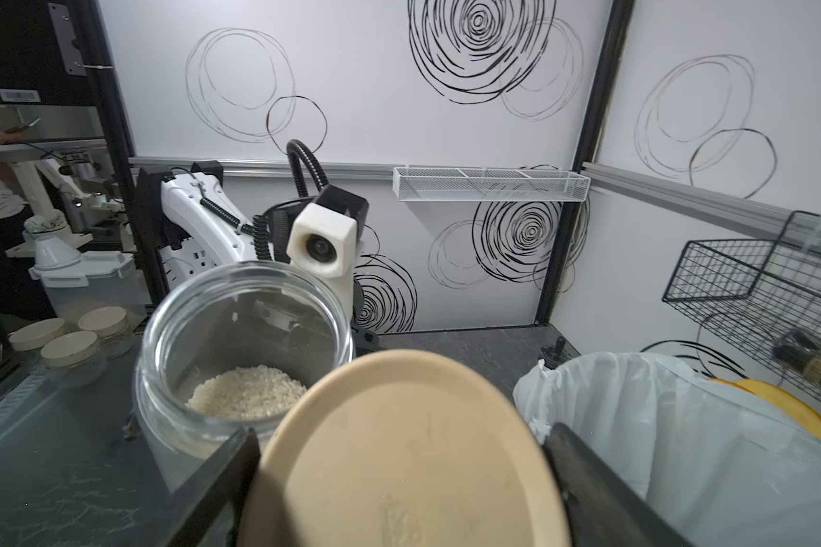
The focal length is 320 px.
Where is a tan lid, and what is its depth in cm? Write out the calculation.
Pixel: (402, 458)
Opposite edges: (266, 448), (540, 448)
Size in the image = 540 − 266 = 274 px
Actual size ≈ 7.3 cm
Depth = focal length × actual size / size in the image = 320 × 7.3 / 274 = 8.5 cm
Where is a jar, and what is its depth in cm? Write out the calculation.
Pixel: (106, 321)
Opposite edges: (99, 308), (115, 356)
Size in the image = √((115 − 99)² + (356 − 308)²) = 51 px
Actual size ≈ 10.6 cm
Depth = focal length × actual size / size in the image = 320 × 10.6 / 51 = 66.5 cm
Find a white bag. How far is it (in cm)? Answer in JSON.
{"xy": [734, 474], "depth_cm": 31.7}
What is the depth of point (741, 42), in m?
0.501
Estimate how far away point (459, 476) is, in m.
0.082
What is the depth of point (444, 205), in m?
0.808
